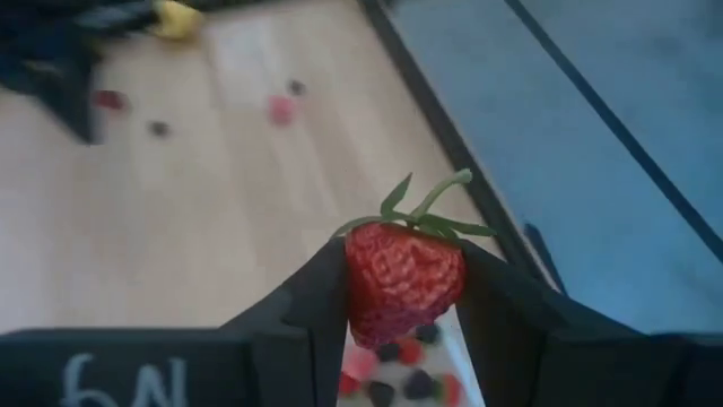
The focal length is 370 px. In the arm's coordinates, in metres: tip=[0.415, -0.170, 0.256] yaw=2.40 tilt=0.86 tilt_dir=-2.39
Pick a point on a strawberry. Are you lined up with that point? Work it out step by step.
Strawberry: at (402, 277)
Where the gripper would land, going straight down: (396, 264)
Offset right in the image ~ -0.002 m
Offset up in the image ~ -0.010 m
Image right, in the arm's axes = (cos(yaw), sin(yaw)) = (cos(2.40), sin(2.40)) = (-0.737, 0.675)
Image up, in the arm's axes = (-sin(yaw), cos(yaw)) = (-0.675, -0.737)
Move = offset right * image right + offset up * image up = -0.002 * (-0.737, 0.675) + (-0.010) * (-0.675, -0.737) = (0.008, 0.006) m
Target = tip + move = (0.415, -0.170) + (0.008, 0.006) = (0.423, -0.164) m
Length of the move = sqrt(0.008**2 + 0.006**2) = 0.010 m
Lined up (within 0.02 m)? 0.010 < 0.02, so yes
